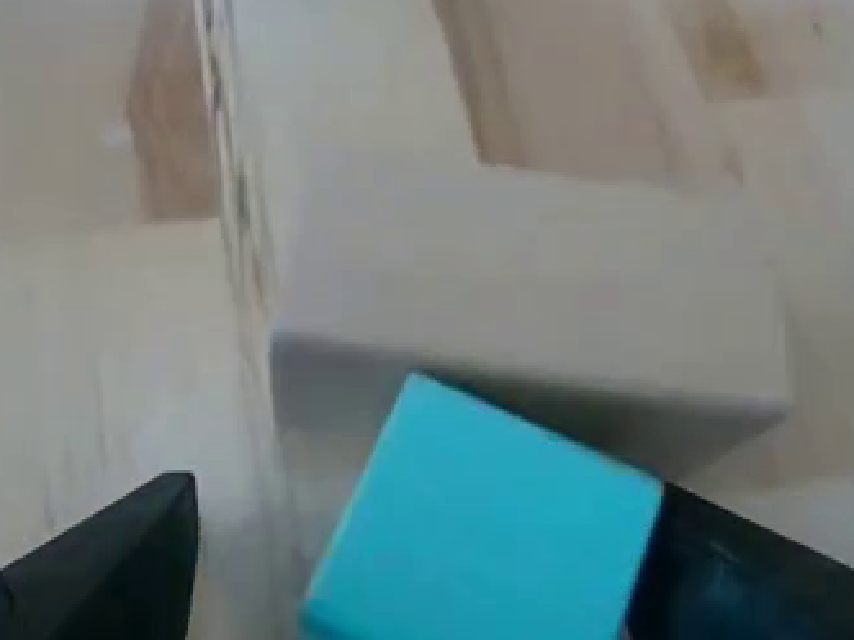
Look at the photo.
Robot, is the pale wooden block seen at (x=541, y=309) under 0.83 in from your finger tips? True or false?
False
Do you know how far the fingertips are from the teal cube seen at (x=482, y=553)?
1.0 in
